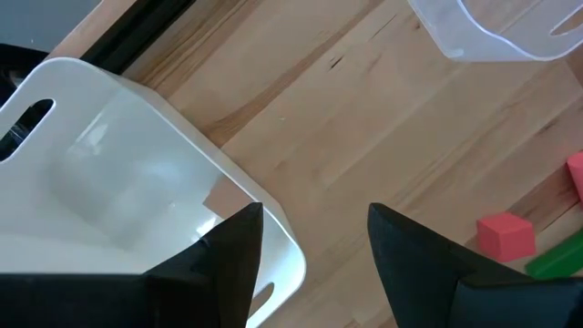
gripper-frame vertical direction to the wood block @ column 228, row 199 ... down
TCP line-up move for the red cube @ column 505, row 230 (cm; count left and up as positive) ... [-17.4, -8.5]
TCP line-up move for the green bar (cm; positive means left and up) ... [-24.5, -12.7]
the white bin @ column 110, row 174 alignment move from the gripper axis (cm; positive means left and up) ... [16.5, -3.5]
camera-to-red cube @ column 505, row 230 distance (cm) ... 25.6
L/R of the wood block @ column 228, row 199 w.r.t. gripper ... left
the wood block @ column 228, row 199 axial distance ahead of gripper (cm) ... 11.5
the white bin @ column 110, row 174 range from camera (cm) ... 24.8
